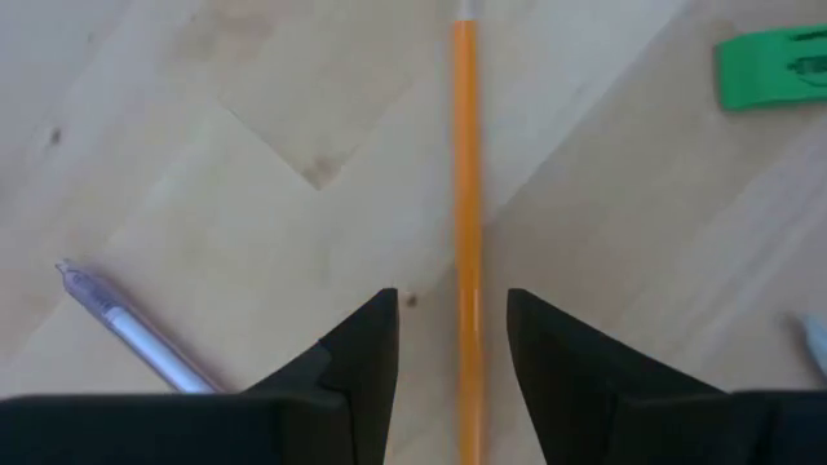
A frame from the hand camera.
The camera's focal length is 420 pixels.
Question: Are the gripper fingertips closer than 7 centimetres to the orange pencil at column 465, row 194?
Answer: Yes

